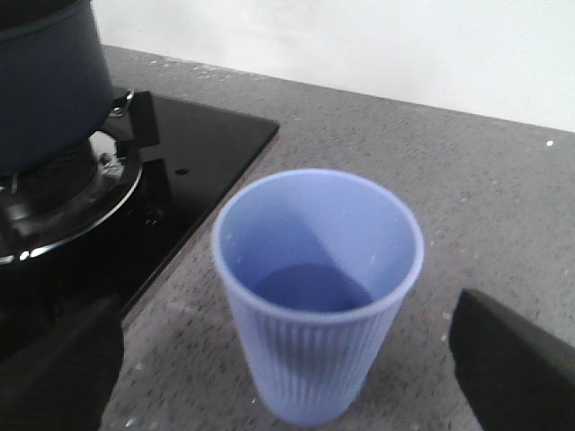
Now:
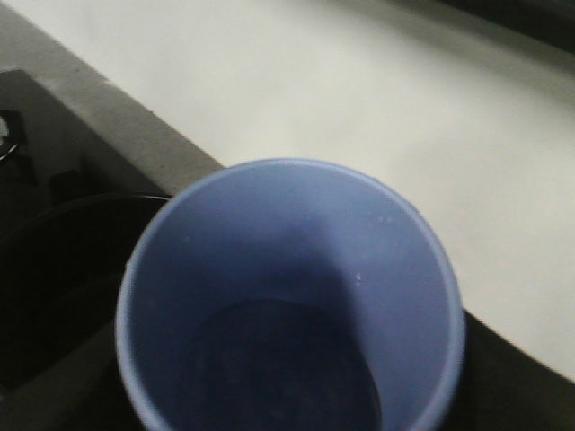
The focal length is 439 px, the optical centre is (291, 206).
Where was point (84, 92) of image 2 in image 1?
out of view
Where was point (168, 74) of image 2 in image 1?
out of view
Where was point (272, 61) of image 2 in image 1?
out of view
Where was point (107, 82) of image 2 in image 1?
out of view
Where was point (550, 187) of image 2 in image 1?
out of view
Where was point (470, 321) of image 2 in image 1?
on the gripper
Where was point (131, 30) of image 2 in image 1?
out of view
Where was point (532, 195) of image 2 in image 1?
out of view
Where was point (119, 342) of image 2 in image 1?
on the gripper
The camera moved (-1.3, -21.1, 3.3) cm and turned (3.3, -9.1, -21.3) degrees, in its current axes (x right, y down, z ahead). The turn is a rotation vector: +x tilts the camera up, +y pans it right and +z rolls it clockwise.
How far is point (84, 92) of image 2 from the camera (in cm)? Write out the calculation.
Match in image 1: out of view, so can't triangulate
Depth by eye: about 67.1 cm
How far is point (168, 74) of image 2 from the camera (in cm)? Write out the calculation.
Match in image 1: out of view, so can't triangulate
Depth by eye: about 59.2 cm
